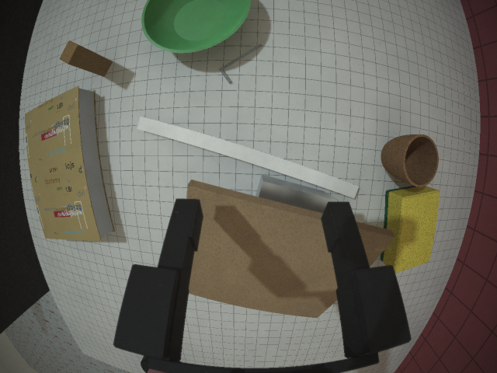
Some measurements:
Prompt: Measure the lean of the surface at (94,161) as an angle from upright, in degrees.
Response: 0°.

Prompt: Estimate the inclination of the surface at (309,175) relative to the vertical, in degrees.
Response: 90°.

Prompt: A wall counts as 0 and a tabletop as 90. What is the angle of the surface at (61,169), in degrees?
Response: 90°.

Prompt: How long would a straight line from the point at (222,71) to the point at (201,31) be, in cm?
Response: 5.5 centimeters.

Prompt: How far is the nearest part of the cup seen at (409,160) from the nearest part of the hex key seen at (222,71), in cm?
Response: 16.5 centimeters.

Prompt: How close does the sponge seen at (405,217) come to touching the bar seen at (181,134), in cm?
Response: 4.2 centimeters.

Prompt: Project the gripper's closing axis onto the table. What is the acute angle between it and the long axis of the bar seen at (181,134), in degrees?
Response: 17°.

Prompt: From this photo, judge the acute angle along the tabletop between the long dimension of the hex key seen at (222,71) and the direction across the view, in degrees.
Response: 34°.

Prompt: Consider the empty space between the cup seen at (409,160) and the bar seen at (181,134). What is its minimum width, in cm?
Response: 3.7 centimeters.

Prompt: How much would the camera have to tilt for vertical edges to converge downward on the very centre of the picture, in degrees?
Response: 12°.

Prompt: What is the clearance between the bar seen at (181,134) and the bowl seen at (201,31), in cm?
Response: 7.0 centimeters.

